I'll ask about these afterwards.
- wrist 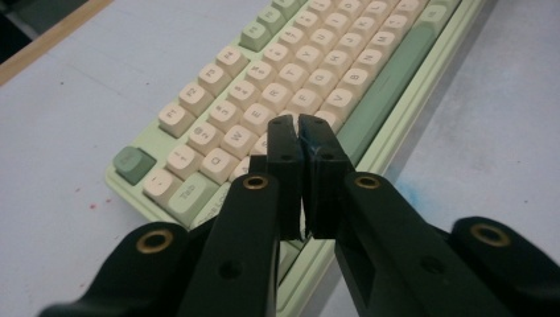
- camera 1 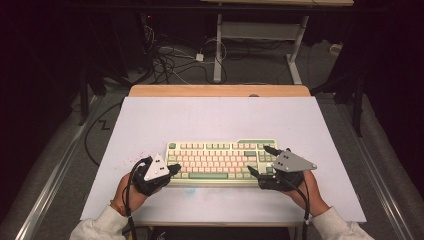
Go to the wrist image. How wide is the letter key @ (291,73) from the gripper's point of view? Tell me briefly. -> The letter key @ (291,73) is roughly 16 mm across.
